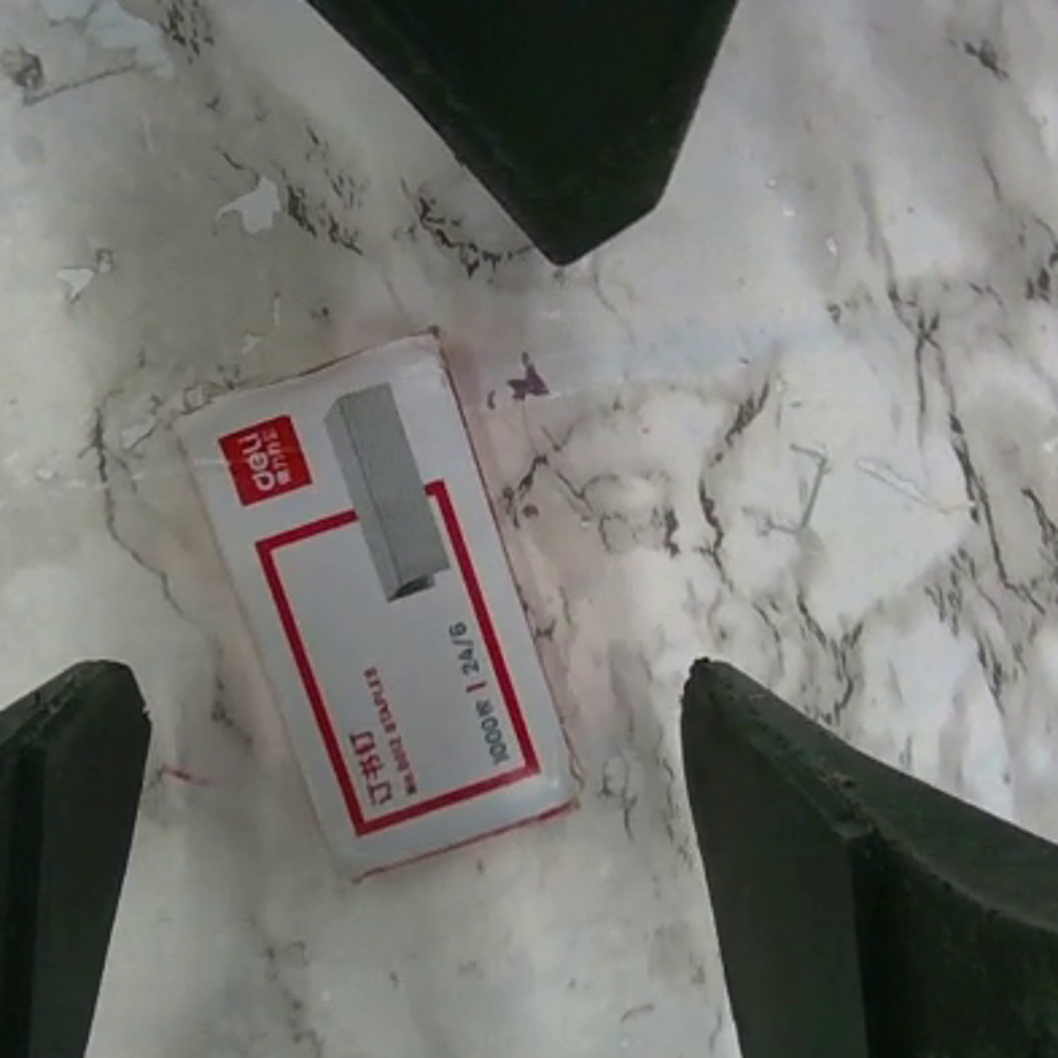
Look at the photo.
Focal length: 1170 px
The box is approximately 3.5 cm in width.
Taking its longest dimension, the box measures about 6.7 cm.
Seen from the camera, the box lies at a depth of 15.8 cm.
